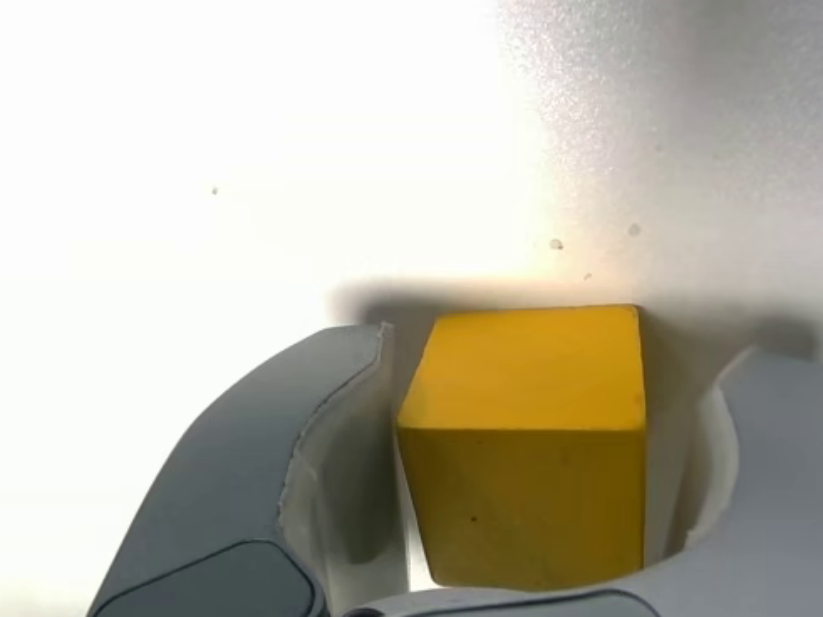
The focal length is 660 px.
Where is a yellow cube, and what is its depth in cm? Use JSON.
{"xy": [535, 451], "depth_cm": 10.4}
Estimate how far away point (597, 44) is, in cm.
10.4
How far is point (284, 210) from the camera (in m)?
0.137
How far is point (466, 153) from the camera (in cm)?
11.9
